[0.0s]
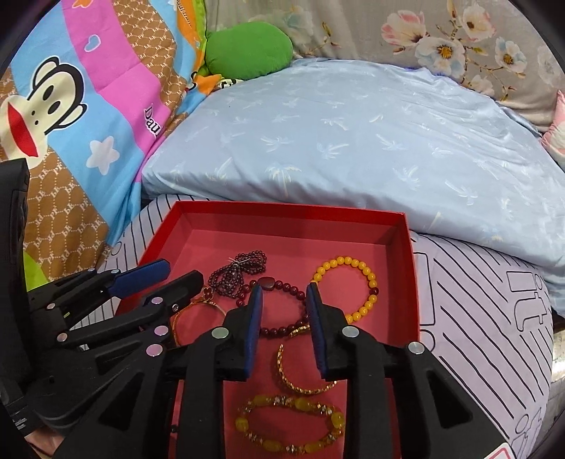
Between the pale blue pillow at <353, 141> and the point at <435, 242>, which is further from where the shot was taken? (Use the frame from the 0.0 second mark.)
the pale blue pillow at <353, 141>
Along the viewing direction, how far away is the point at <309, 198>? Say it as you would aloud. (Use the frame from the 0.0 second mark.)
nine inches
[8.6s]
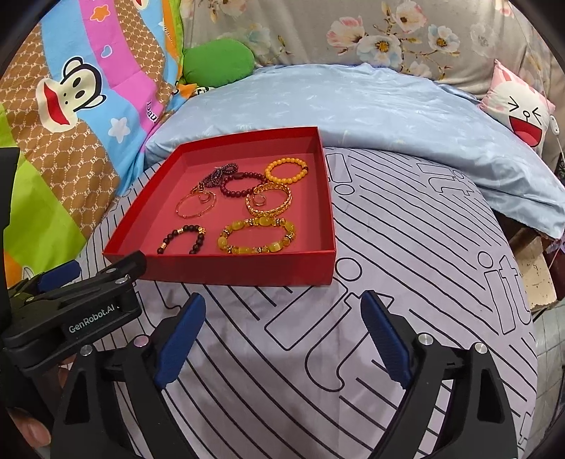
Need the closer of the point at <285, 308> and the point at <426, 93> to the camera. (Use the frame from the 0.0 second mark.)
the point at <285, 308>
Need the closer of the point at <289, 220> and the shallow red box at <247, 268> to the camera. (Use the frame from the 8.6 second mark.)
the shallow red box at <247, 268>
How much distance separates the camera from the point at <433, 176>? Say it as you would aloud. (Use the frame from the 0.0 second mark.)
nine inches
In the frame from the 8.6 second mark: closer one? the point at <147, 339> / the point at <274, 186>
the point at <147, 339>
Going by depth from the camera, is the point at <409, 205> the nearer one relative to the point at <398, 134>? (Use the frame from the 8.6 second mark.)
yes
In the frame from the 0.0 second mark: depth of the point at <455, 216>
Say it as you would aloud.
seven inches
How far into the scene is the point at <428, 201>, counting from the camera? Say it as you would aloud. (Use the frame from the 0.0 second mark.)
eight inches
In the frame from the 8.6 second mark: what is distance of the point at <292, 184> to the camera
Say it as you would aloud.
eleven inches
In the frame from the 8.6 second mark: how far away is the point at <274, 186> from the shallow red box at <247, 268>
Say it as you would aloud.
six inches
